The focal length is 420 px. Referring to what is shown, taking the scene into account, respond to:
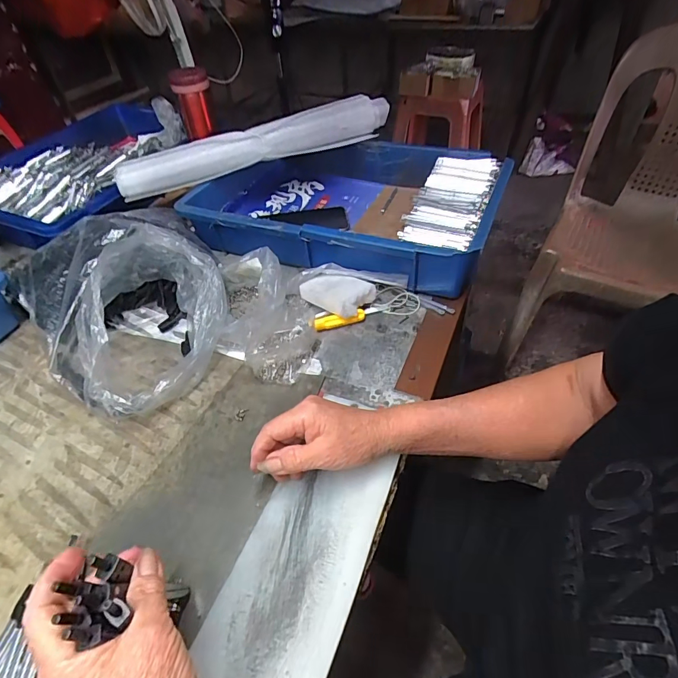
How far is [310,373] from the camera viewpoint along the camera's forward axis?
46.4 centimetres

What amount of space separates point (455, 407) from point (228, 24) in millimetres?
1907

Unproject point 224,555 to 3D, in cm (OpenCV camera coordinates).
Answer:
(-9.2, 17.5, 34.0)

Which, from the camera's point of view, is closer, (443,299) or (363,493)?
(363,493)

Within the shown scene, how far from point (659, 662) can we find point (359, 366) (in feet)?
1.071

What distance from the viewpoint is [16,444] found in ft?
1.394

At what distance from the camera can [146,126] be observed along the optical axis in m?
0.881

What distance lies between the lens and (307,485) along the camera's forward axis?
0.367 meters

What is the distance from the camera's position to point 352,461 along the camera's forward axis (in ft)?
1.105

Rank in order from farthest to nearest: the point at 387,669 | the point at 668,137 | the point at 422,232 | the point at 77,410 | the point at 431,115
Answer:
the point at 431,115 → the point at 668,137 → the point at 387,669 → the point at 422,232 → the point at 77,410

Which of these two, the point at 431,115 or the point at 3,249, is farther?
the point at 431,115

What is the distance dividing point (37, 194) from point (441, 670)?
1.063m

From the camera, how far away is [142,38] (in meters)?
1.645

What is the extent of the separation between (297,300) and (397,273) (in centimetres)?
13.2

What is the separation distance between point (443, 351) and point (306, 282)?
0.192m

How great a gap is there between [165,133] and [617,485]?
818 millimetres

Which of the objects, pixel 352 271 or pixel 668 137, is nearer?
pixel 352 271

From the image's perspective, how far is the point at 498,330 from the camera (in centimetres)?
130.7

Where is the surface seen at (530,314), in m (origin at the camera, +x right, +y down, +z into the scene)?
(0.454, -0.057, 0.999)

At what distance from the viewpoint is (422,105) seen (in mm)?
1326

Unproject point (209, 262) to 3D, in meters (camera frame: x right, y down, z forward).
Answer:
(-0.151, -0.089, 0.490)

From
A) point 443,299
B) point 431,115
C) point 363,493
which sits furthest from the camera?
point 431,115

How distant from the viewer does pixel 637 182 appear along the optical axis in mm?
948
